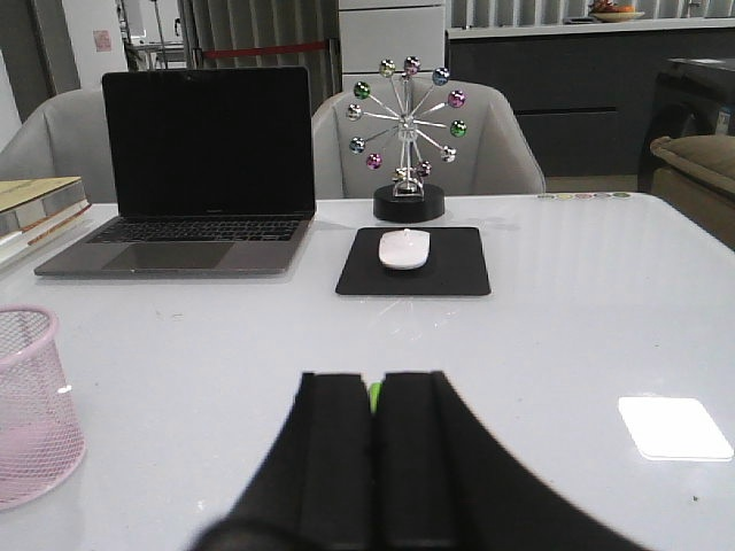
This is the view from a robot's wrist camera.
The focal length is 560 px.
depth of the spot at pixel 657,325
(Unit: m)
~0.51 m

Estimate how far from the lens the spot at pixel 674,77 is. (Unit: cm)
~198 cm

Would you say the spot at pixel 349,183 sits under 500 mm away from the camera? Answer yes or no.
No

